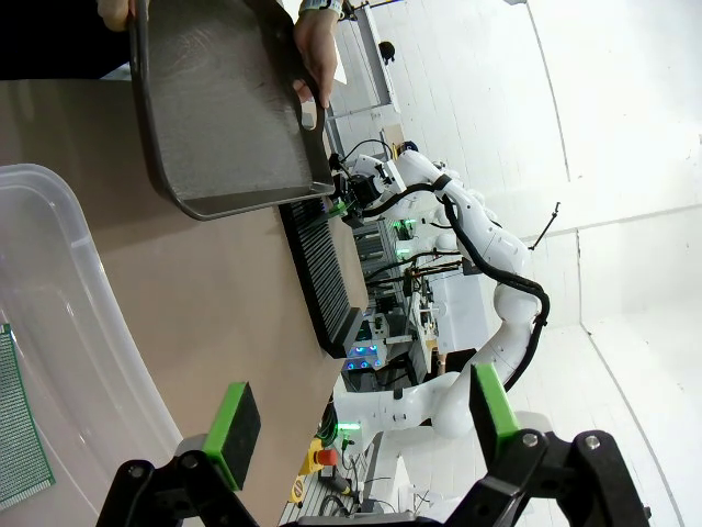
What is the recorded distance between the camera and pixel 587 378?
11.446 feet

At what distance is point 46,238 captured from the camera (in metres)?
0.186

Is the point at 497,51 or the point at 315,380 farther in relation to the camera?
the point at 497,51

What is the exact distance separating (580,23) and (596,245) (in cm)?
252.7

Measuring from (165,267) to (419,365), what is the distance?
2604mm

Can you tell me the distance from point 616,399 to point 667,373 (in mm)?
721

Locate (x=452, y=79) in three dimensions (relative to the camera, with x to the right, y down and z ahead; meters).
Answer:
(1.053, -1.971, 3.728)

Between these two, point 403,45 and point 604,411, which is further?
point 403,45

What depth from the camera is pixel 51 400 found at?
224mm

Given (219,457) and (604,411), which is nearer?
(219,457)

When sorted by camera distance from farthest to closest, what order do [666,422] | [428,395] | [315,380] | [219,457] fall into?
[666,422]
[428,395]
[315,380]
[219,457]

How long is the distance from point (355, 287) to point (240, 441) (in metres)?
0.896

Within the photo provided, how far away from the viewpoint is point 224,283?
49.3cm

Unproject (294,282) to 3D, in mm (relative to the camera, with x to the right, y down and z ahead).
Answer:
(-101, 23, 703)

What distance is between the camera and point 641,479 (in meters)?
2.257

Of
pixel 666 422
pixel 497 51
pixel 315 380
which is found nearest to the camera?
pixel 315 380

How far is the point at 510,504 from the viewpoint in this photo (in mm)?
71

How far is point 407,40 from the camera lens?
3662 millimetres

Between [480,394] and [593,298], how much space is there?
5.021 meters

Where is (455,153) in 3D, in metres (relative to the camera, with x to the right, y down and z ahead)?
(1.108, -1.230, 3.999)

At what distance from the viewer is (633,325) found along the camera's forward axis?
3922mm

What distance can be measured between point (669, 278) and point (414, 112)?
12.493ft

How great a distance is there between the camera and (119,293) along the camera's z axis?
319 mm
